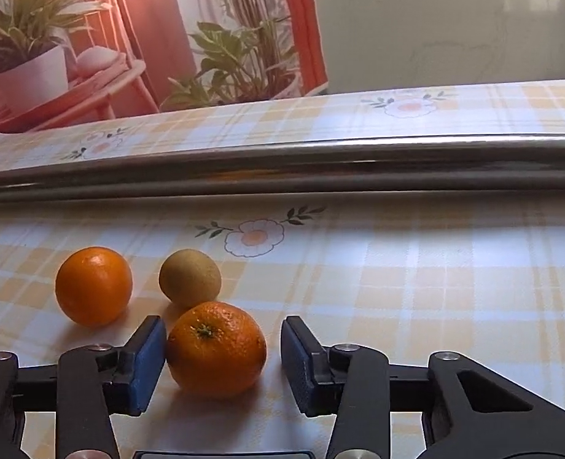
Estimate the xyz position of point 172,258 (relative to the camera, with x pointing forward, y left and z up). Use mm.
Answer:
(197, 48, -13)

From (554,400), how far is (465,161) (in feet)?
0.401

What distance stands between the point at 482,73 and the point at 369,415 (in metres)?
1.339

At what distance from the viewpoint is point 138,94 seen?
2.717 feet

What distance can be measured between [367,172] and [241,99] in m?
0.831

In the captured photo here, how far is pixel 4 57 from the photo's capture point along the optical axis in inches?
24.52

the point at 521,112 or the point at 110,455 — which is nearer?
the point at 110,455

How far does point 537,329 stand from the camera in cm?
15.1

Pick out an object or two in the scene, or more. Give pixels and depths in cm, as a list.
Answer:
- mandarin (215, 348): 14.8 cm
- table (522, 281): 17.1 cm

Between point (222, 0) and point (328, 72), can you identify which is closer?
point (222, 0)

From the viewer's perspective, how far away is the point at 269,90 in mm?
1047

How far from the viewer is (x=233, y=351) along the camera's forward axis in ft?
0.487

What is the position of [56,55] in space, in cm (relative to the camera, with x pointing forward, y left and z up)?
(68.5, 38.5, 30.3)

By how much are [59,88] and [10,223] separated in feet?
1.639

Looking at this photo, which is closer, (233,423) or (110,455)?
(110,455)

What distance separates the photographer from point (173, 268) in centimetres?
19.4

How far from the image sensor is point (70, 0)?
0.671 m

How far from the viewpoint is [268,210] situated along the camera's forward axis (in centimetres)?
25.0
